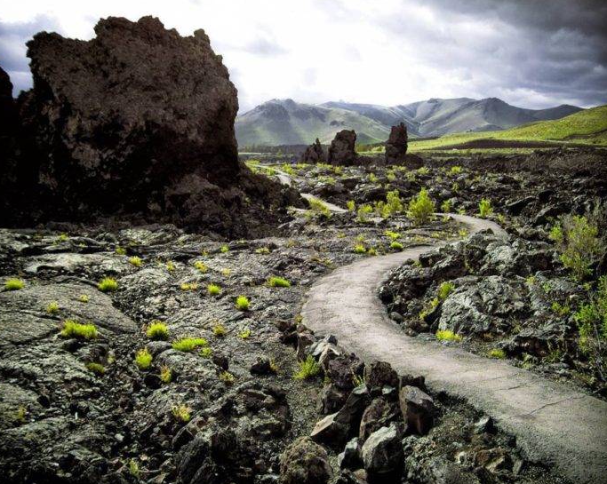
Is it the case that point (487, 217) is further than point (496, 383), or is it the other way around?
point (487, 217)

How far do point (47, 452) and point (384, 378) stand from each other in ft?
26.1

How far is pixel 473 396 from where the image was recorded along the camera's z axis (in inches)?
350

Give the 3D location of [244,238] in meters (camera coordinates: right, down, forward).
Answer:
(-5.00, -0.30, 30.97)

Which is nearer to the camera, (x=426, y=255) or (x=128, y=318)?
(x=128, y=318)

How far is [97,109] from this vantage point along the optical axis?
30.9 m

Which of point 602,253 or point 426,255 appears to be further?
point 426,255

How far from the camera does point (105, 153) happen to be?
31117mm

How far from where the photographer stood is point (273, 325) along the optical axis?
1577 cm

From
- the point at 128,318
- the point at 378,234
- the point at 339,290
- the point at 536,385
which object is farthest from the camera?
the point at 378,234

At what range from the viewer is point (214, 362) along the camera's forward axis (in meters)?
12.0

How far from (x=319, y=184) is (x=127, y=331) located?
149 feet

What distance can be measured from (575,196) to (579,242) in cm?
2865

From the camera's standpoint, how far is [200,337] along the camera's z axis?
14413 mm

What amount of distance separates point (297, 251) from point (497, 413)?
19.3m

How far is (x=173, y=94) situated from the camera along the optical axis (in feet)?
109

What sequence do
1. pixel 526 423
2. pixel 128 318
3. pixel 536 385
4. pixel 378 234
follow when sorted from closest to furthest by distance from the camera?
pixel 526 423 < pixel 536 385 < pixel 128 318 < pixel 378 234

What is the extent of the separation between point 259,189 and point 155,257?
57.2 ft

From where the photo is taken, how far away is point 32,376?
10.0 meters

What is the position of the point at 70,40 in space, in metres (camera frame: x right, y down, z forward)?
(-20.30, -17.58, 31.69)

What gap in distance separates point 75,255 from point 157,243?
21.8ft

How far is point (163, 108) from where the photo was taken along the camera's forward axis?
3234 cm

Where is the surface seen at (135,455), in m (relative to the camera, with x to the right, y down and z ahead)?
(-4.04, 5.14, 8.70)
